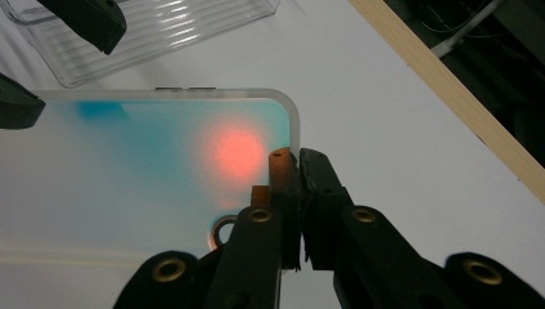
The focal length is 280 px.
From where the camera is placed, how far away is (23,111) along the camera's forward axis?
106 mm

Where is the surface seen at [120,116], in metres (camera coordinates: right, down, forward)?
(-0.053, -0.014, 0.098)

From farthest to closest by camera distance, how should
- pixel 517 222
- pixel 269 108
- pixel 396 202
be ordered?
pixel 517 222
pixel 396 202
pixel 269 108

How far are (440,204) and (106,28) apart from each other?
1.114ft

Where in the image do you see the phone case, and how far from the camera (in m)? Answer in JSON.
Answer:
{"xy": [154, 168], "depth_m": 0.100}

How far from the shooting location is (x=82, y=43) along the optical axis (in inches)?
10.39

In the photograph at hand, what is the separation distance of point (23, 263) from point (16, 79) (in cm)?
15.3

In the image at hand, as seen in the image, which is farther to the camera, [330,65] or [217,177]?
[330,65]

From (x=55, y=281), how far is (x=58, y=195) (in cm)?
12.5

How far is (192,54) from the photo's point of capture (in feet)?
0.966

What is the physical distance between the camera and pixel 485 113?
0.416 m

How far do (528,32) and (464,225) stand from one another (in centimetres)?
144.1

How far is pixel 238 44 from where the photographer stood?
12.44 inches

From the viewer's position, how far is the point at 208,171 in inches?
3.83

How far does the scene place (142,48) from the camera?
0.280m

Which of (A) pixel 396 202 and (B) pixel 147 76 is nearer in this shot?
(B) pixel 147 76

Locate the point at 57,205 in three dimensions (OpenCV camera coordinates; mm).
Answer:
(-88, 21, 114)

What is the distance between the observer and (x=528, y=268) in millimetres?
304
